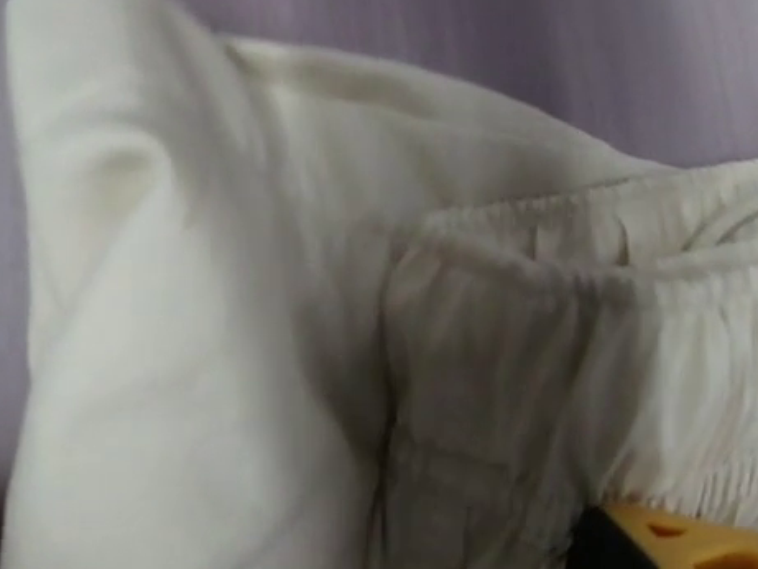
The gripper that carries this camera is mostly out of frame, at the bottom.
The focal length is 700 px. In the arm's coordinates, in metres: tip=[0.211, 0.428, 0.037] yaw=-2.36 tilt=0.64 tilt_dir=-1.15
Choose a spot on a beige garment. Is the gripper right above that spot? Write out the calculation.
Beige garment: pixel (364, 319)
Where the gripper would land: (304, 562)
Error right in the picture ≈ 0.015 m
Error up in the picture ≈ 0.035 m
Picture right, in the arm's axes = (cos(yaw), sin(yaw)) = (cos(-2.36), sin(-2.36)) = (-0.710, -0.704)
Picture up, in the arm's axes = (-sin(yaw), cos(yaw)) = (0.704, -0.710)
Move = error right * picture right + error up * picture up = 0.015 * (-0.710, -0.704) + 0.035 * (0.704, -0.710) = (0.014, -0.035) m
Target = tip + move = (0.211, 0.428) + (0.014, -0.035) = (0.225, 0.393) m
Distance to move = sqrt(0.014^2 + (-0.035)^2) = 0.038 m
Lined up (within 0.02 m)? 0.038 >= 0.02, so no
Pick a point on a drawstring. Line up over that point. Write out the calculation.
Drawstring: pixel (711, 235)
Where the gripper would land: (304, 562)
Error right in the picture ≈ 0.089 m
Error up in the picture ≈ 0.048 m
Picture right, in the arm's axes = (cos(yaw), sin(yaw)) = (cos(-2.36), sin(-2.36)) = (-0.710, -0.704)
Picture up, in the arm's axes = (-sin(yaw), cos(yaw)) = (0.704, -0.710)
Move = error right * picture right + error up * picture up = 0.089 * (-0.710, -0.704) + 0.048 * (0.704, -0.710) = (-0.029, -0.097) m
Target = tip + move = (0.211, 0.428) + (-0.029, -0.097) = (0.182, 0.331) m
Distance to move = sqrt((-0.029)^2 + (-0.097)^2) = 0.101 m
Lined up to begin with (within 0.02 m)? 0.101 >= 0.02, so no
